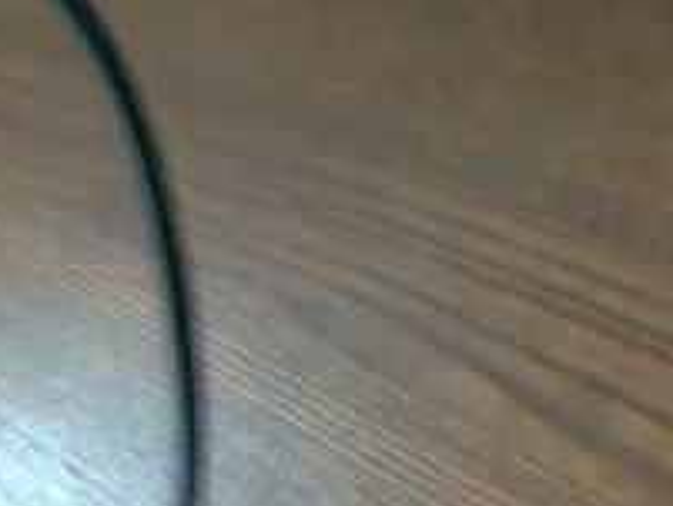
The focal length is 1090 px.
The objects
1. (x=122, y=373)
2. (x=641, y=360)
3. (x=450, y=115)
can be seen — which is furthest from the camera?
(x=122, y=373)

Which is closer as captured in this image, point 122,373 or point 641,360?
point 641,360

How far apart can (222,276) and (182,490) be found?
54 millimetres

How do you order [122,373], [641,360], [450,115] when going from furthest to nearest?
[122,373]
[450,115]
[641,360]

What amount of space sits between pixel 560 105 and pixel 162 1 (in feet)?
0.358

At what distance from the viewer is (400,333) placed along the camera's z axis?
236 millimetres

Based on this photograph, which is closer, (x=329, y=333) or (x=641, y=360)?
(x=641, y=360)

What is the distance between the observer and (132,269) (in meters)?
0.276

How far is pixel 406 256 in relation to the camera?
0.236 m

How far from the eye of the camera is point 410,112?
238mm

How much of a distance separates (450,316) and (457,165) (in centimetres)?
3.2

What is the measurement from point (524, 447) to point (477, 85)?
0.247ft

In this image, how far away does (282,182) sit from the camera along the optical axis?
254 mm

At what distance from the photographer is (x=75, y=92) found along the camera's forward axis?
0.948 ft

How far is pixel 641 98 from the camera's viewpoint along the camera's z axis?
21.3cm

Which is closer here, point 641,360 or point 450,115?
point 641,360

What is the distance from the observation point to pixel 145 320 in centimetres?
27.2

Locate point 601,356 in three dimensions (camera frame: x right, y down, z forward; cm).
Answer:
(5.1, 2.0, 21.3)

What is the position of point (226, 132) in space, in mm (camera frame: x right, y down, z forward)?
(-27, -29, 263)

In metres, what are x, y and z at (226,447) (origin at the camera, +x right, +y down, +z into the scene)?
(-0.027, 0.047, 0.257)

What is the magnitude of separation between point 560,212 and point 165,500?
0.395 ft

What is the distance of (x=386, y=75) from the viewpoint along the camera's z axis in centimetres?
24.1

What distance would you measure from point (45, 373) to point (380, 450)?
0.339 feet
